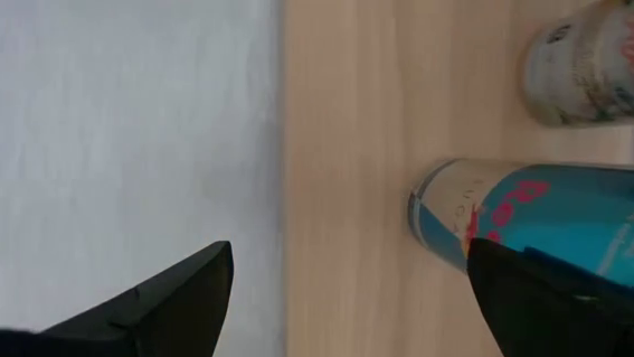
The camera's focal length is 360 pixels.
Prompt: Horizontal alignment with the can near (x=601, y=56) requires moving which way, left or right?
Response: right

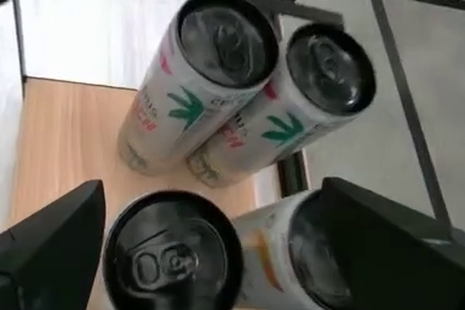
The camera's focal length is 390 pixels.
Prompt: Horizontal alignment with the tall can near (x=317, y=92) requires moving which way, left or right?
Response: right

